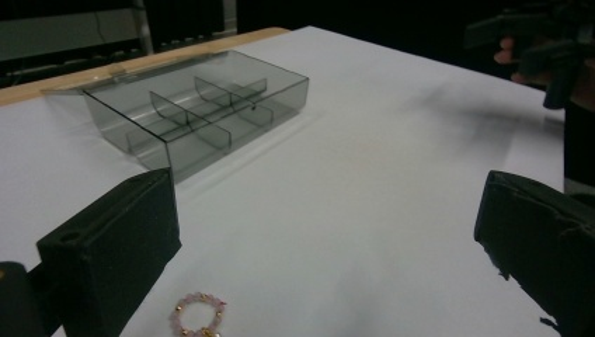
Tell me which of the spot at pixel 265,52 and the spot at pixel 291,34 sits nearer to the lens. Answer: spot at pixel 265,52
How distant is the spot at pixel 114,96 from the spot at pixel 504,181 in inches? No need to be exact. Number only. Answer: 13
What's the camera depth reading for the spot at pixel 114,96 in inches? No need to be exact. Number only. Answer: 12
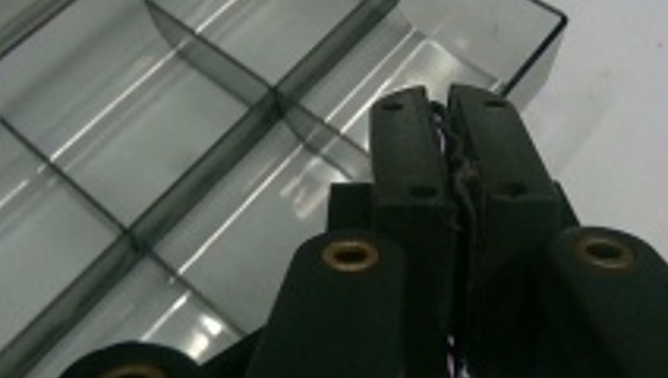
Tell me which of the spot at pixel 666,149 and the spot at pixel 546,316 sits nearer to the lens. Answer: spot at pixel 546,316
How distant is the spot at pixel 489,259 from the spot at pixel 33,307 in inches? No need to be exact. Number only. Answer: 7
What's the camera depth reading for the spot at pixel 33,307 in inches? No need to be exact. Number only. Answer: 8
